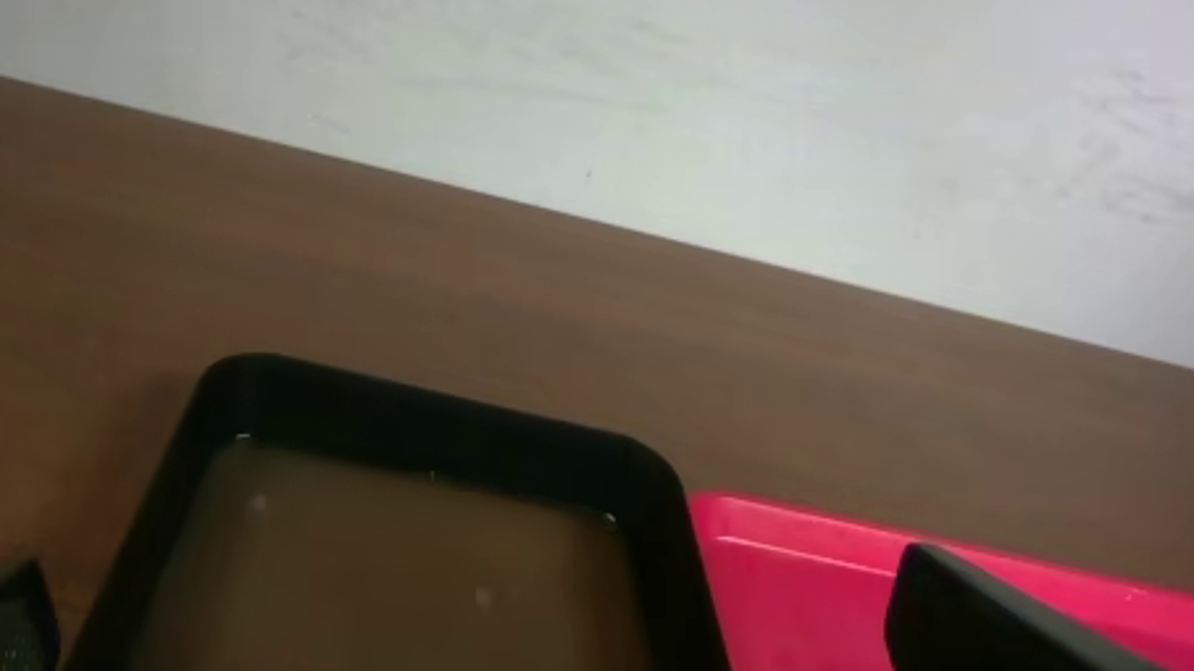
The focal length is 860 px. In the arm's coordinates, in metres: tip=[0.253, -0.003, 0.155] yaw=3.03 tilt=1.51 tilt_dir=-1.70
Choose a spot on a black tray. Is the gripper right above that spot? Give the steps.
Black tray: pixel (309, 409)
Spot straight below the gripper: below the image
Gap right in the image ≈ -0.029 m
Gap up in the image ≈ 0.205 m
Image right, in the arm's axes = (cos(yaw), sin(yaw)) = (cos(3.03), sin(3.03)) = (-0.994, 0.111)
Image up, in the arm's axes = (-sin(yaw), cos(yaw)) = (-0.111, -0.994)
Move = gap right * image right + gap up * image up = -0.029 * (-0.994, 0.111) + 0.205 * (-0.111, -0.994) = (0.006, -0.207) m
Target = tip + move = (0.253, -0.003) + (0.006, -0.207) = (0.259, -0.210) m
Distance to move = sqrt(0.006^2 + (-0.207)^2) = 0.207 m
Lined up (within 0.02 m)? 0.207 >= 0.02, so no
